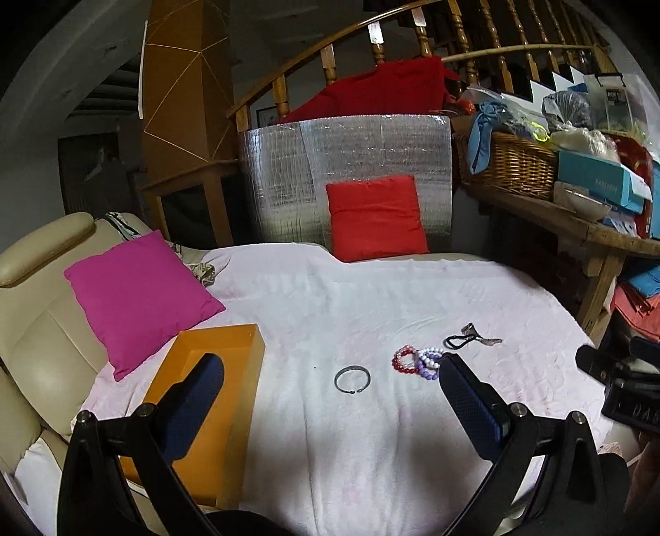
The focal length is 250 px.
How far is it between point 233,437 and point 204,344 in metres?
0.292

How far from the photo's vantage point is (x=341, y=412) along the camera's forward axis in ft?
1.183

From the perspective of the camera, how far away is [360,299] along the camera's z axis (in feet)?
2.141

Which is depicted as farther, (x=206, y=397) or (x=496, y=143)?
(x=496, y=143)

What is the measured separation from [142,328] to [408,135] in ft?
4.017

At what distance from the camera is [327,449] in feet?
1.002

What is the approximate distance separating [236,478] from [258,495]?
0.040 m

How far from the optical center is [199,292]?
67.3 cm

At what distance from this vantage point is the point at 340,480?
0.857 ft

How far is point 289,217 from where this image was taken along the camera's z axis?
1.216 metres

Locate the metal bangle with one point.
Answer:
(352, 379)

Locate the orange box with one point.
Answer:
(230, 416)

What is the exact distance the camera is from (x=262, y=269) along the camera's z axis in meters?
0.813

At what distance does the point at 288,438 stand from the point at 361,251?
30.29 inches

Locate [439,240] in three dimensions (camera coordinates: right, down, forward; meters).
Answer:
(0.557, -0.218, 1.188)

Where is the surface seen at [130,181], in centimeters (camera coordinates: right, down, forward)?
(-346.4, -177.2, 314.0)

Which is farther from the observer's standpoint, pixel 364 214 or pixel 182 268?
pixel 364 214

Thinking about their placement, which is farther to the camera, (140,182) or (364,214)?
(140,182)

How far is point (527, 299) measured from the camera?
53.7 cm
